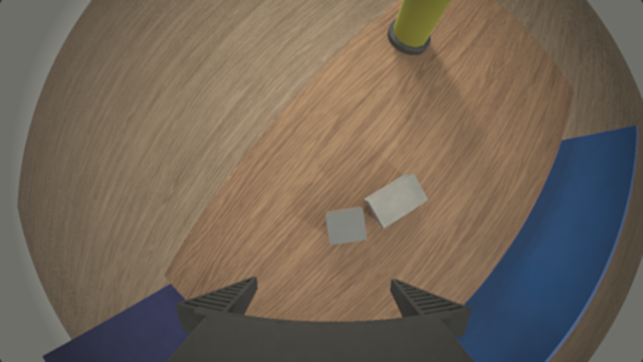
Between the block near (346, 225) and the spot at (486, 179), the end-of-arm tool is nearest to the block near (346, 225).
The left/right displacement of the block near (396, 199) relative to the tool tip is 0.11 m to the right.
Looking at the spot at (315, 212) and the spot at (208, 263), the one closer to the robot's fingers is the spot at (315, 212).
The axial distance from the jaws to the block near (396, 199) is 0.19 m.
